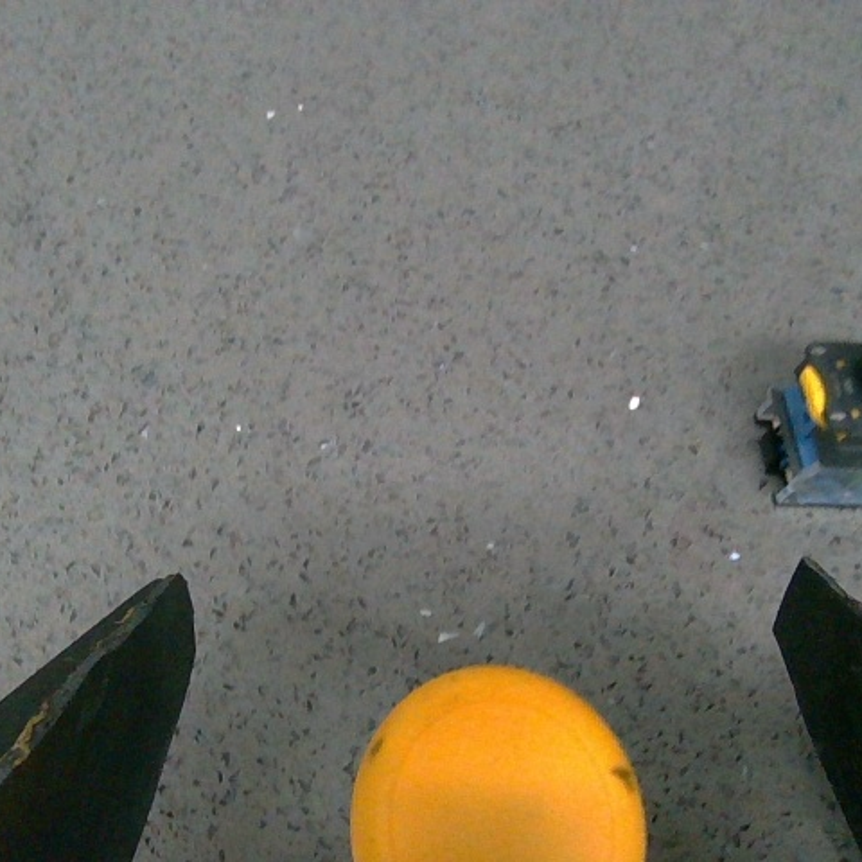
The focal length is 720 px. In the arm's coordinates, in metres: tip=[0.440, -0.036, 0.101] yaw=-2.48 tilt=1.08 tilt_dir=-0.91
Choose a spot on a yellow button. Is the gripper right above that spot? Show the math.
Yellow button: pixel (491, 767)
Going straight down, the gripper lands at: (436, 707)
Offset right in the picture ~ 0.002 m
Offset up in the picture ~ -0.023 m
Picture right, in the arm's axes = (cos(yaw), sin(yaw)) = (cos(-2.48), sin(-2.48)) = (-0.789, -0.614)
Picture up, in the arm's axes = (-sin(yaw), cos(yaw)) = (0.614, -0.789)
Move = offset right * picture right + offset up * picture up = 0.002 * (-0.789, -0.614) + (-0.023) * (0.614, -0.789) = (-0.016, 0.017) m
Target = tip + move = (0.440, -0.036) + (-0.016, 0.017) = (0.424, -0.019) m
Length of the move = sqrt((-0.016)**2 + 0.017**2) = 0.023 m
Lined up (within 0.02 m)? 0.023 >= 0.02, so no
